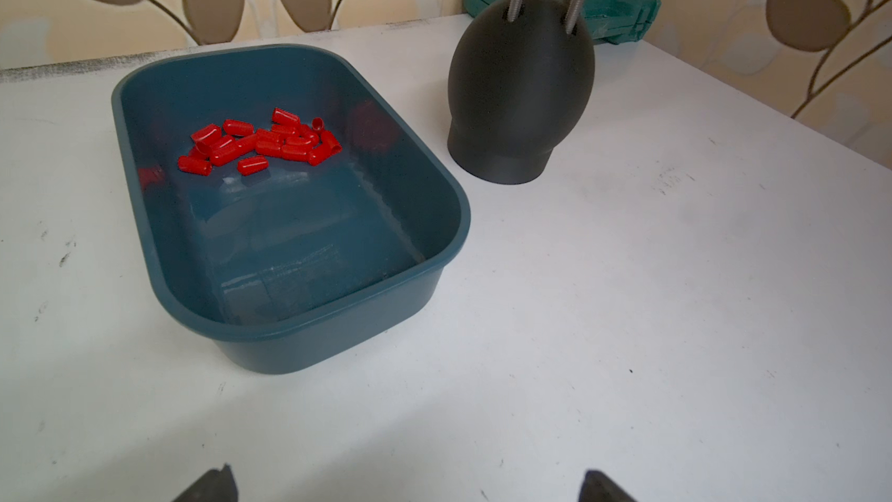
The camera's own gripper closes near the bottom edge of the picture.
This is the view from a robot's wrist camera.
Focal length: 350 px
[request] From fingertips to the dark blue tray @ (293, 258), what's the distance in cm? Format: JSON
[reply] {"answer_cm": 18.7}
